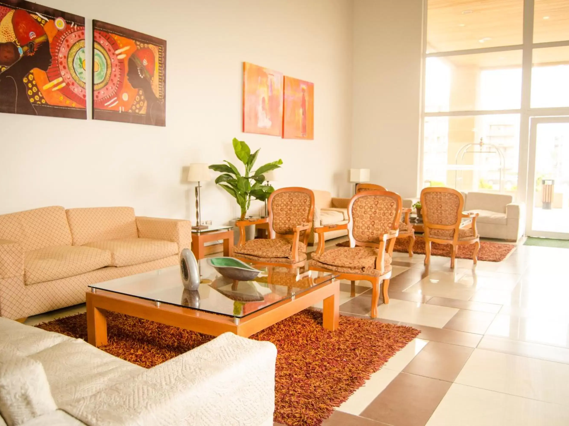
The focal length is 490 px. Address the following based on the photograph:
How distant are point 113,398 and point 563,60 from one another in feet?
32.3

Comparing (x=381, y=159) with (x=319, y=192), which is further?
(x=381, y=159)

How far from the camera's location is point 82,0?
16.2 ft

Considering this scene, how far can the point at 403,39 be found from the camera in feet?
33.0

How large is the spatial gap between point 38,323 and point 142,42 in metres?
3.34

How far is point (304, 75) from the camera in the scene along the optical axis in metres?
8.69

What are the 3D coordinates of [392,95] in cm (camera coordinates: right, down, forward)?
(227, -247, 1026)

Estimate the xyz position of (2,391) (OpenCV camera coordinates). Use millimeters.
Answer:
(-686, 435, 1191)

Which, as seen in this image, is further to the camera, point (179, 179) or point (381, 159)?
point (381, 159)

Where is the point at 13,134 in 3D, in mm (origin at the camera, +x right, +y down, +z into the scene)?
(-2461, -719, 4455)

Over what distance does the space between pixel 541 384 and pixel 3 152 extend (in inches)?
180

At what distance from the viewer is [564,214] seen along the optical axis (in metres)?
8.87

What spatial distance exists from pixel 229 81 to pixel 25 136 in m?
3.14

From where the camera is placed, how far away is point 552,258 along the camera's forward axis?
6.92 meters

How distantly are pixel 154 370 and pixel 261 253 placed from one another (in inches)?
130

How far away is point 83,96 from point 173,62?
4.79ft

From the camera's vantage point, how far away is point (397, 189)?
407 inches

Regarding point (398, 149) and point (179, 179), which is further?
point (398, 149)

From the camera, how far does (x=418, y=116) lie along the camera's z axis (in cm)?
1003

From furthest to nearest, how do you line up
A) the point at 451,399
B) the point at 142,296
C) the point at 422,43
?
the point at 422,43
the point at 142,296
the point at 451,399

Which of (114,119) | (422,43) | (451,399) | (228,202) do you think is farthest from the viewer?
(422,43)

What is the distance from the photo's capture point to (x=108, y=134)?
532cm

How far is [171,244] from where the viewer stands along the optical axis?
4.98m
